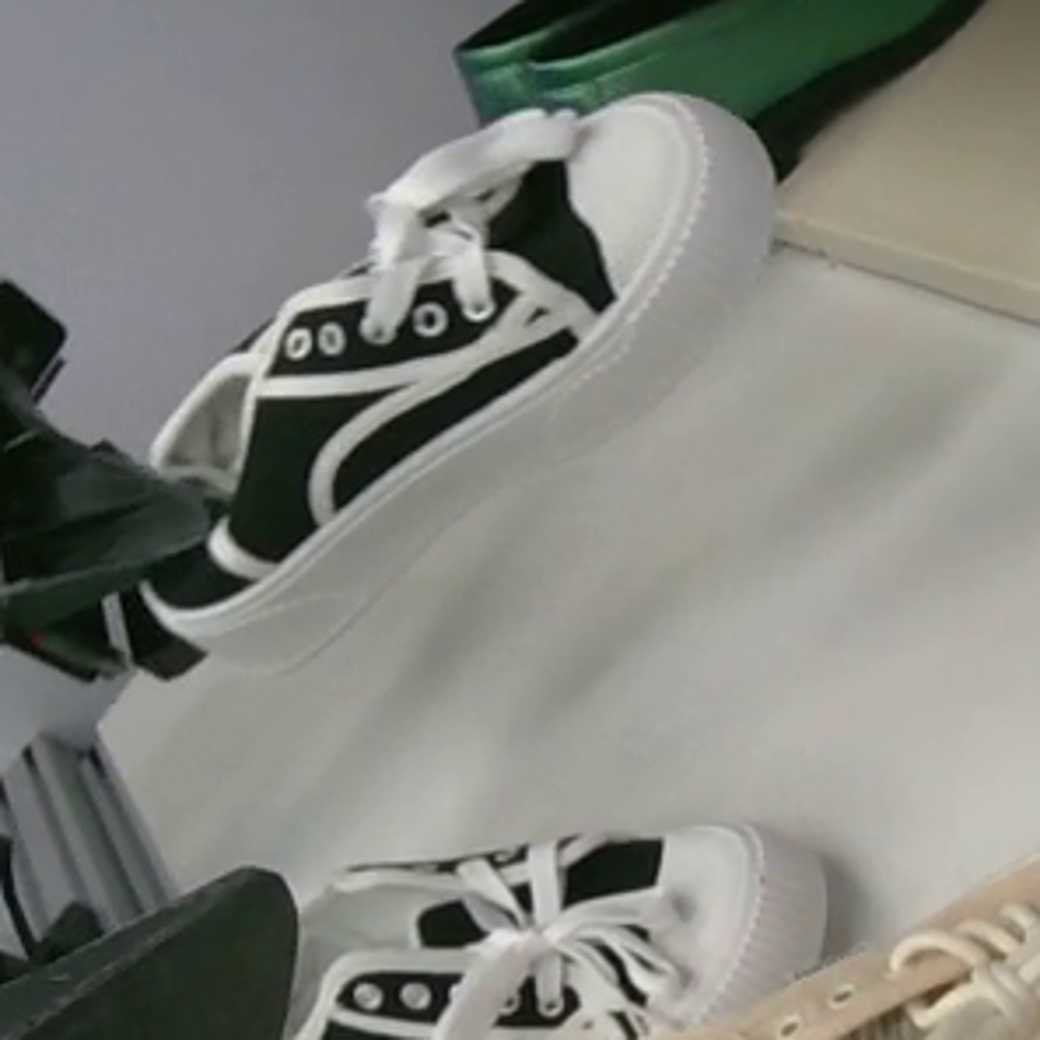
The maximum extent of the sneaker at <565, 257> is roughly eight inches.
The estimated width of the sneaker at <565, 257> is three inches.
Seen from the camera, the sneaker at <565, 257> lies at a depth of fifteen inches.
